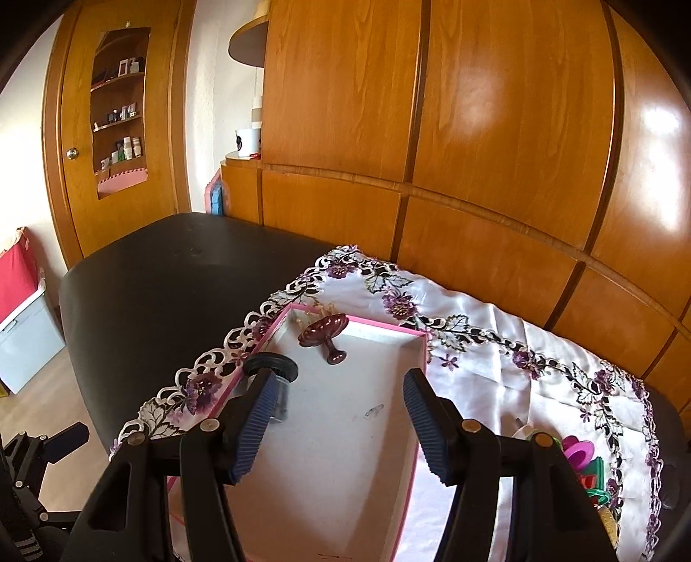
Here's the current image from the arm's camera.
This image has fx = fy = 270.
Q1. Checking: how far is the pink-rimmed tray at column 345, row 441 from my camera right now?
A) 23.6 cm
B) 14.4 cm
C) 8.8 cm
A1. A

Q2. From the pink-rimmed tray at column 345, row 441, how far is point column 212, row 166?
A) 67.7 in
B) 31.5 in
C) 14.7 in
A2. A

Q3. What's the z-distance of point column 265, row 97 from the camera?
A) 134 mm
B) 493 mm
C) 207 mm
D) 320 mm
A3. B

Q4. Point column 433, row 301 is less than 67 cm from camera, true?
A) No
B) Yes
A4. B

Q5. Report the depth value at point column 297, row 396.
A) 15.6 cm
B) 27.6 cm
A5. B

